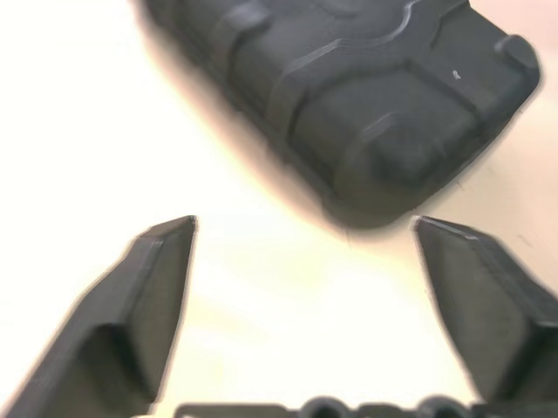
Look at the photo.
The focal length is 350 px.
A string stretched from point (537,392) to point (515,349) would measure 0.8 centimeters.
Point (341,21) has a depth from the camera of 17.3 centimeters.
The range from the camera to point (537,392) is 6.1 centimeters.
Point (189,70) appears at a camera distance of 22.6 centimeters.
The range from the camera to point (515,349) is 6.2 centimeters.
